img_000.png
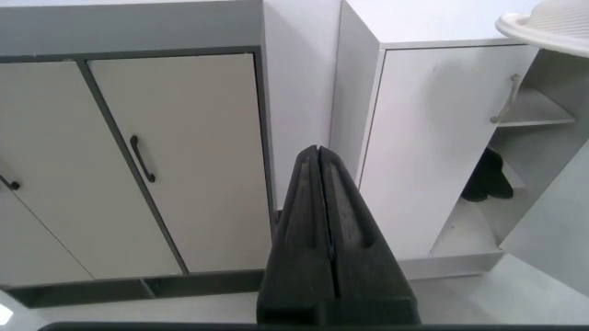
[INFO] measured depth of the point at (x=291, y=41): 69.9 cm
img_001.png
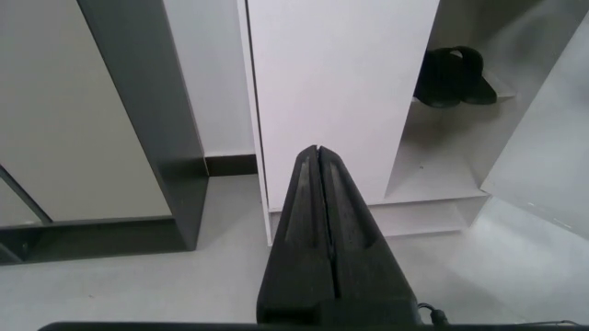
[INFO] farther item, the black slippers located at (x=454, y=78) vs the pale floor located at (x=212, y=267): the pale floor
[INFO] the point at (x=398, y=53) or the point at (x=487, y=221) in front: the point at (x=398, y=53)
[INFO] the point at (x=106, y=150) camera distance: 49.3 cm
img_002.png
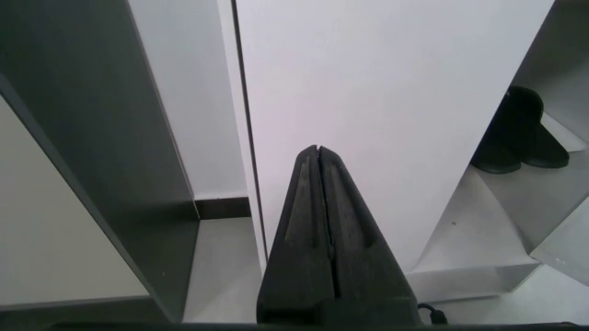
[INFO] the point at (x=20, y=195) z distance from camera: 31.7 cm
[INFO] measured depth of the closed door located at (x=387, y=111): 28.8 cm
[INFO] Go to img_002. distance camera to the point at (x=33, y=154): 28.4 cm
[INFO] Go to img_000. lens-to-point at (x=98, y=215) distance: 63.2 cm
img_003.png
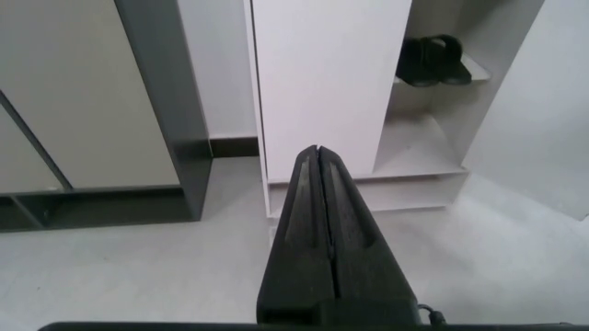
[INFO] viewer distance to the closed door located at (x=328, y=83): 54.1 cm
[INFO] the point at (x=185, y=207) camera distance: 77.6 cm
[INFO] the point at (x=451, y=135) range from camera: 77.0 cm
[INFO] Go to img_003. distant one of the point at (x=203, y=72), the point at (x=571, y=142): the point at (x=203, y=72)
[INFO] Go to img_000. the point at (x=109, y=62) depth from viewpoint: 42.4 cm
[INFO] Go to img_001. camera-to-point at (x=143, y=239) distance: 70.5 cm
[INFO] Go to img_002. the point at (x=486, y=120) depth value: 30.8 cm
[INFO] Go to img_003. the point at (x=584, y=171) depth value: 55.7 cm
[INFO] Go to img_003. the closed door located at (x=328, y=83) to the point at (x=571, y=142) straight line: 46.4 cm
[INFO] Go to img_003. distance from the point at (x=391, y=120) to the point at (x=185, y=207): 60.9 cm
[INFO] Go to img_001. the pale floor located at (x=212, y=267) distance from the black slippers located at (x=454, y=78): 63.9 cm
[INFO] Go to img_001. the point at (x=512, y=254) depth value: 70.6 cm
